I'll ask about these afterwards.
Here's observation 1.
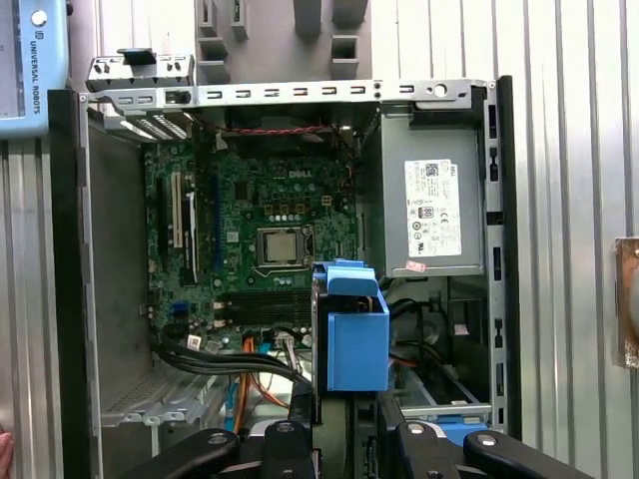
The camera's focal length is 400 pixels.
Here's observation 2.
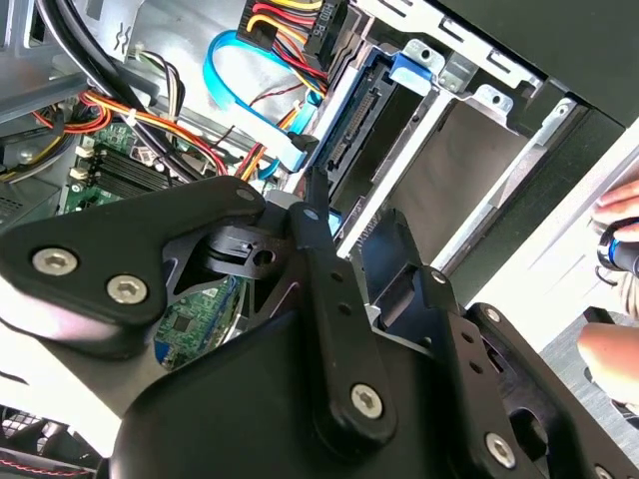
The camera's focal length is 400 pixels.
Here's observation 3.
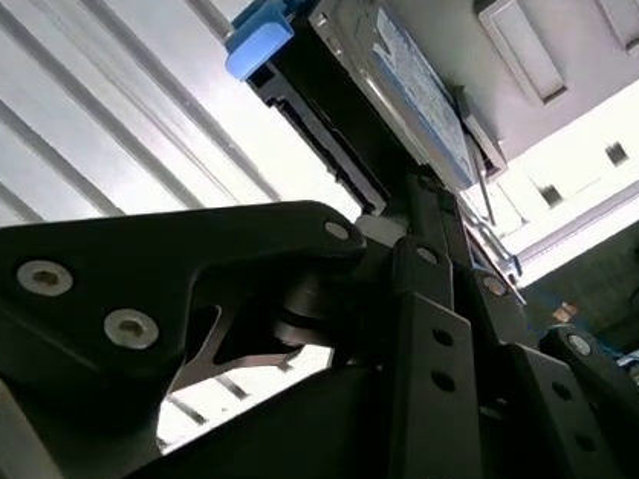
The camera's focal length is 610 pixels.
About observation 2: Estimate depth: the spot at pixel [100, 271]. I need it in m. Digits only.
0.066
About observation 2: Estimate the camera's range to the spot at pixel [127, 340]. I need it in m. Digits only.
0.064
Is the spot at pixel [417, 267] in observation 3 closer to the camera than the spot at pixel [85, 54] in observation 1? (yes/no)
yes
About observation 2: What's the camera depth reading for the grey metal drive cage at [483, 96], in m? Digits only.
0.161
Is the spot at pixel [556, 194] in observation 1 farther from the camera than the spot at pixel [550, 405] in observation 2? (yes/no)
yes
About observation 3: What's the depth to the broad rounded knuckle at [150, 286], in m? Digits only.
0.085
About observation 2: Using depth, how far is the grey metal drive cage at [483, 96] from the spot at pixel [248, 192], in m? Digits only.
0.109
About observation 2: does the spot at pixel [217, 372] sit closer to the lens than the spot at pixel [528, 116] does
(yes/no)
yes
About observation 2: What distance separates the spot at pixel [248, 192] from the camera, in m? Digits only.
0.114
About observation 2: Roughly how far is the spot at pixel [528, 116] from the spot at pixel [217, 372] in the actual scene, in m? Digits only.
0.153
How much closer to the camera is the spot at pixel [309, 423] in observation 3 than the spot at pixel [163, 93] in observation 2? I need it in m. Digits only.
0.227
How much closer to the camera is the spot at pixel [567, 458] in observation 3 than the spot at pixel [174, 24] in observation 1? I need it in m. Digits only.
0.396
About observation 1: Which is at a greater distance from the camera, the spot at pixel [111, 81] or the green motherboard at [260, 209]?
green motherboard at [260, 209]
